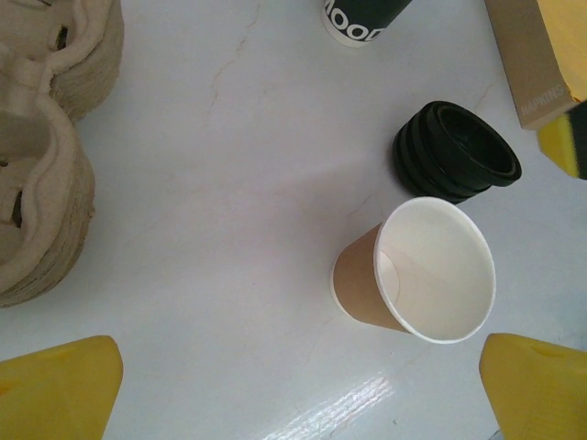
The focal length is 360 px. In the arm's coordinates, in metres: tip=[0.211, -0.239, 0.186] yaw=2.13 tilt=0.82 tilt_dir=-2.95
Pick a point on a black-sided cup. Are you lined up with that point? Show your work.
Black-sided cup: pixel (355, 22)
Spot straight below the gripper: (210, 341)
Offset right in the image ≈ 0.109 m
Offset up in the image ≈ 0.276 m
Image right, in the arm's axes = (cos(yaw), sin(yaw)) = (cos(2.13), sin(2.13)) = (-0.531, 0.848)
Image up, in the arm's axes = (-sin(yaw), cos(yaw)) = (-0.848, -0.531)
Move = offset right × image right + offset up × image up = 0.109 × (-0.531, 0.848) + 0.276 × (-0.848, -0.531) = (-0.292, -0.054) m
New position = tip + move = (0.211, -0.239) + (-0.292, -0.054) = (-0.081, -0.293) m
Length of the move = √((-0.292)² + (-0.054)²) = 0.297 m
Lined up (within 0.02 m)? 0.297 ≥ 0.02, so no
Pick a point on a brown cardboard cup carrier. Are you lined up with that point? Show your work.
Brown cardboard cup carrier: pixel (84, 45)
Spot straight below the gripper: (210, 341)
Offset right in the image ≈ -0.083 m
Offset up in the image ≈ 0.146 m
Image right, in the arm's axes = (cos(yaw), sin(yaw)) = (cos(2.13), sin(2.13)) = (-0.531, 0.848)
Image up, in the arm's axes = (-sin(yaw), cos(yaw)) = (-0.848, -0.531)
Move = offset right × image right + offset up × image up = -0.083 × (-0.531, 0.848) + 0.146 × (-0.848, -0.531) = (-0.080, -0.148) m
New position = tip + move = (0.211, -0.239) + (-0.080, -0.148) = (0.131, -0.387) m
Length of the move = √((-0.080)² + (-0.148)²) = 0.168 m
Lined up (within 0.02 m)? 0.168 ≥ 0.02, so no
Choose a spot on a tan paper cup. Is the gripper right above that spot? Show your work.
Tan paper cup: pixel (416, 275)
Spot straight below the gripper: (210, 341)
Offset right in the image ≈ 0.152 m
Offset up in the image ≈ 0.047 m
Image right, in the arm's axes = (cos(yaw), sin(yaw)) = (cos(2.13), sin(2.13)) = (-0.531, 0.848)
Image up, in the arm's axes = (-sin(yaw), cos(yaw)) = (-0.848, -0.531)
Move = offset right × image right + offset up × image up = 0.152 × (-0.531, 0.848) + 0.047 × (-0.848, -0.531) = (-0.121, 0.104) m
New position = tip + move = (0.211, -0.239) + (-0.121, 0.104) = (0.090, -0.135) m
Length of the move = √((-0.121)² + 0.104²) = 0.160 m
Lined up (within 0.02 m)? 0.160 ≥ 0.02, so no
